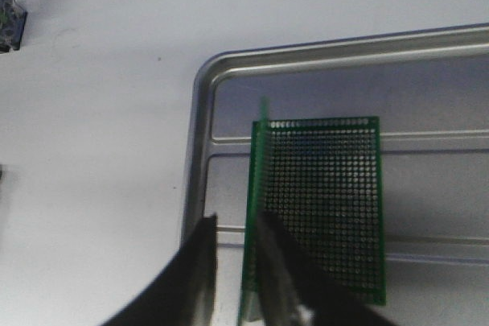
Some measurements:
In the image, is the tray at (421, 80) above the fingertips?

Yes

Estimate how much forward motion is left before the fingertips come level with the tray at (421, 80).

2.9in

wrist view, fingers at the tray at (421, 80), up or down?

Up

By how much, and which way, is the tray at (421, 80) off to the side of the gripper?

3.3in to the right

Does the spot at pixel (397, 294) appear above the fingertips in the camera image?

No

